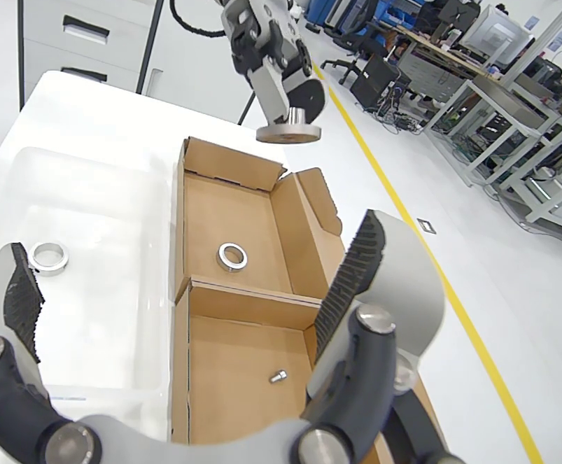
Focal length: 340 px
Operator: Between the hub at (289, 131) and point (331, 385), how far is it?
Options: 0.06 metres | 0.12 metres | 0.23 metres
Robot: 0.23 metres
Operator: Between point (514, 93) and point (48, 23), how far is it?
Options: 4.80 metres | 1.64 metres | 2.80 metres
Robot: 4.80 metres
Operator: Between point (511, 134) and point (418, 116), how far is it?
Options: 0.57 metres | 0.97 metres
Robot: 0.97 metres
